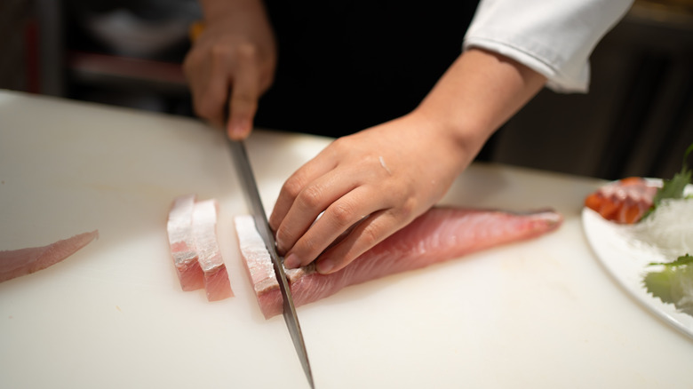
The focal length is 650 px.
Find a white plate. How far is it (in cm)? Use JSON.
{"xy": [632, 264], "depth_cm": 48.9}
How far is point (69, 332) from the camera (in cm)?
38.5
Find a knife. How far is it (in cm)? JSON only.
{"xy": [271, 248], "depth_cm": 43.2}
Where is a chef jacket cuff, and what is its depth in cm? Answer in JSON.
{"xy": [535, 63], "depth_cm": 46.0}
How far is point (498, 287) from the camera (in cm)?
46.2
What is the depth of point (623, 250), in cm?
50.1
